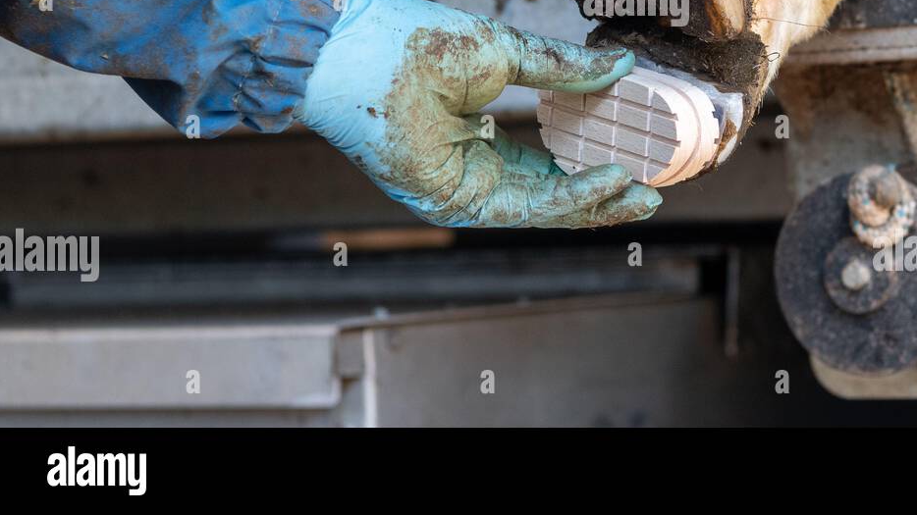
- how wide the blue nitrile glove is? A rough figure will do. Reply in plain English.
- The blue nitrile glove: about 100 mm.
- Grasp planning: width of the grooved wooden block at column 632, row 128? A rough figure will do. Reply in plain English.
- Looks like 54 mm.
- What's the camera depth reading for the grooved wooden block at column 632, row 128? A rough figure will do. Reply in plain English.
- Its depth is about 1147 mm.
